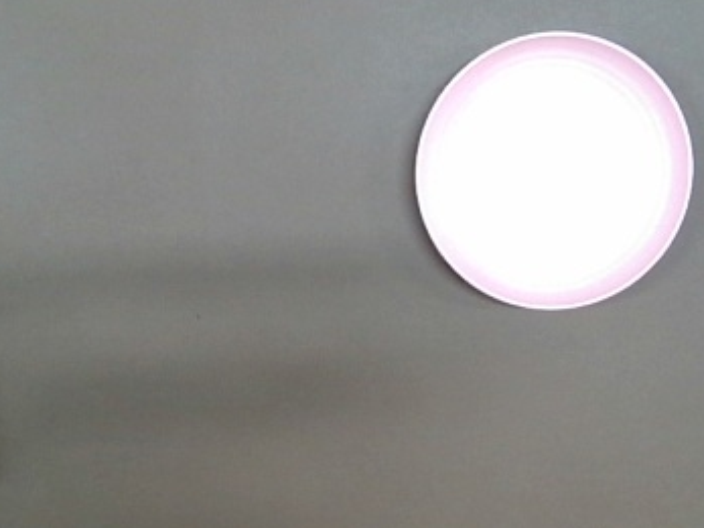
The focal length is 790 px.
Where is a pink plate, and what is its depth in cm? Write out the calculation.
Location: (552, 161)
Edges: (455, 269), (653, 71)
Size in the image = sqrt((653 - 455)**2 + (269 - 71)**2) = 280 px
Actual size ~ 19.9 cm
Depth = focal length * actual size / size in the image = 790 * 19.9 / 280 = 56.1 cm
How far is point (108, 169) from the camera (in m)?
0.592
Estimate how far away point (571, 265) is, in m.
0.581
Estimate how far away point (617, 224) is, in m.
0.576
